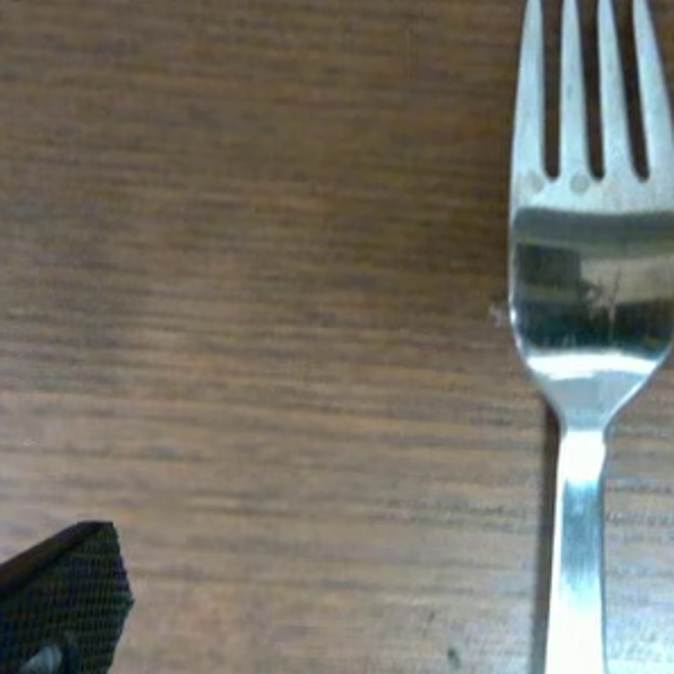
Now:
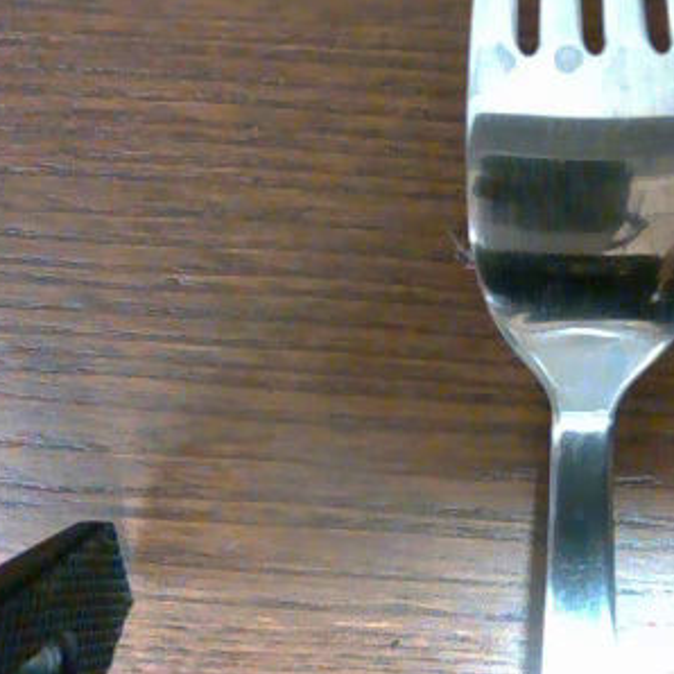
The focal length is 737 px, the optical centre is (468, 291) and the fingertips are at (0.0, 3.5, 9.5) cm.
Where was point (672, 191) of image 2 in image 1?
[650, 275]
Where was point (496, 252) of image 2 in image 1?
[529, 314]
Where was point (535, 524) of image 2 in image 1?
[544, 519]
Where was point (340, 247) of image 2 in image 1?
[401, 307]
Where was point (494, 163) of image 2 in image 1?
[528, 253]
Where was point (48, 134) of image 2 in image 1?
[181, 218]
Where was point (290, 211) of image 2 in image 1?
[365, 279]
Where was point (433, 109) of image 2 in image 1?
[473, 207]
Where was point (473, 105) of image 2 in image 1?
[514, 212]
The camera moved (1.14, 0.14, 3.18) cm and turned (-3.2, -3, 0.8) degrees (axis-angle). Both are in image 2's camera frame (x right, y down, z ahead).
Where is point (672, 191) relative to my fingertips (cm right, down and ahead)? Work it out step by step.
In image 1: (650, 275)
Lens distortion: small
Corrected for the turn = (650, 275) rotated by (3.2, 3, -0.8) degrees = (692, 230)
Disparity in y = 230 - 191 = 39 px
Pixels from centre = 230 - 291 = -61 px
Depth = (focal length · move down - pixels from centre · move ahead) / disparity = (737 · 0.14 - (-61) · 3.18) / 39 = (103.18 - (-193.98)) / 39 = 297.16 / 39 = 7.6 cm
Right of the camera = (x - centre x) · depth / focal length = (672 - 468) · 7.6 / 737 = 2.1 cm
Down from the camera = (y - centre y) · depth / focal length = (191 - 291) · 7.6 / 737 = -1.0 cm
Offset = (right, down, depth) - fingertips = (2.1, -1.0, 7.6) - (0.0, 3.5, 9.5) = (2.1, -4.5, -1.9) cm
Between the fingers? no
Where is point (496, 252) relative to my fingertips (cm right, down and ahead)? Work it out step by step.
In image 1: (529, 314)
Lens distortion: small
Corrected for the turn = (529, 314) rotated by (3.2, 3, -0.8) degrees = (568, 272)
Disparity in x = 568 - 496 = 72 px
Pixels from centre = 568 - 468 = 100 px
Depth = (focal length · move right - pixels from centre · move ahead) / disparity = (737 · 1.14 - 100 · 3.18) / 72 = (840.18 - 318) / 72 = 522.18 / 72 = 7.3 cm
Right of the camera = (x - centre x) · depth / focal length = (496 - 468) · 7.3 / 737 = 0.3 cm
Down from the camera = (y - centre y) · depth / focal length = (252 - 291) · 7.3 / 737 = -0.4 cm
Offset = (right, down, depth) - fingertips = (0.3, -0.4, 7.3) - (0.0, 3.5, 9.5) = (0.3, -3.9, -2.2) cm
Between the fingers? no
